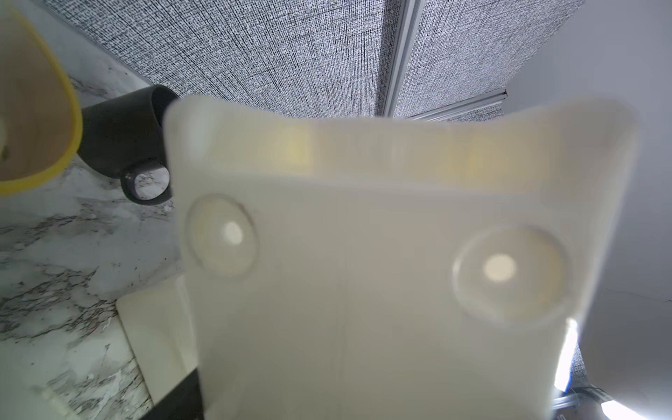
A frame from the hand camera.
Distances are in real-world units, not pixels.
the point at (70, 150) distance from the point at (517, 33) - 82 cm
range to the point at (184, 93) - 46 cm
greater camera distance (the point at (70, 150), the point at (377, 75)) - the point at (377, 75)
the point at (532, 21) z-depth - 54 cm
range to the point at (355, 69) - 54 cm
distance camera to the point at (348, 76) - 56 cm
